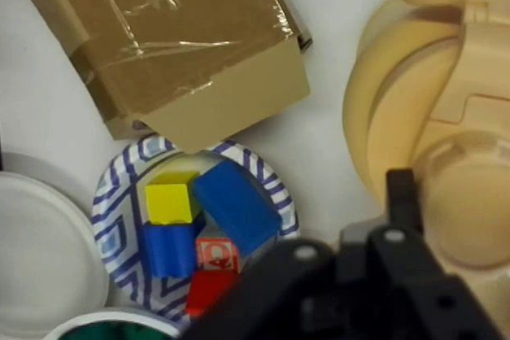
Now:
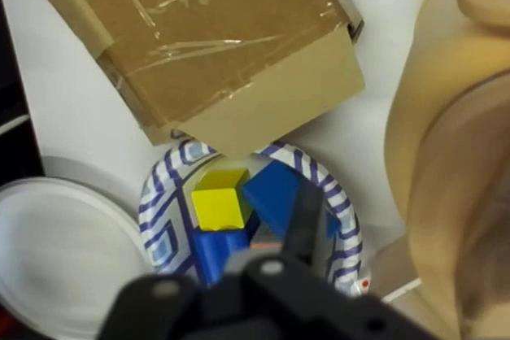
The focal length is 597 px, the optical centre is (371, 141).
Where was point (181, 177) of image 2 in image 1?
[137, 173]
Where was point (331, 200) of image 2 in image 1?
[274, 197]
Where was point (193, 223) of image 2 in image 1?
[143, 218]
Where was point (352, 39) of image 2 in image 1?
[301, 50]
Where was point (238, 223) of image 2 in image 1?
[187, 218]
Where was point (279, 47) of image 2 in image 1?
[237, 52]
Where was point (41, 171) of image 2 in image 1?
[0, 166]
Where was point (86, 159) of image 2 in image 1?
[46, 156]
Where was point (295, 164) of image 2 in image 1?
[244, 162]
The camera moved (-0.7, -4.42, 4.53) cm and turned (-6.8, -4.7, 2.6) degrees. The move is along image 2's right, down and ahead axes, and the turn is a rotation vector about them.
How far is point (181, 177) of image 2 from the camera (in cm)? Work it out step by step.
Same point in image 1: (137, 173)
Lens distortion: small
Without the rotation = (137, 173) rotated by (6.8, 4.7, -2.6) degrees = (192, 111)
Parallax in y = 111 - 177 = -66 px
Pixels from centre = 111 - 141 = -30 px
Depth = (focal length × move down - pixels from centre × move ahead) / parallax = (597 × (-4.42) - (-30) × 4.53) / (-66) = (-2638.74 - (-135.9)) / (-66) = -2502.84 / (-66) = 37.9 cm
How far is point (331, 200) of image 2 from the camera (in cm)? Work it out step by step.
Same point in image 1: (274, 197)
Lens distortion: small
Without the rotation = (274, 197) rotated by (6.8, 4.7, -2.6) degrees = (325, 129)
Parallax in y = 129 - 200 = -71 px
Pixels from centre = 129 - 141 = -12 px
Depth = (focal length × move down - pixels from centre × move ahead) / parallax = (597 × (-4.42) - (-12) × 4.53) / (-71) = (-2638.74 - (-54.36)) / (-71) = -2584.38 / (-71) = 36.4 cm
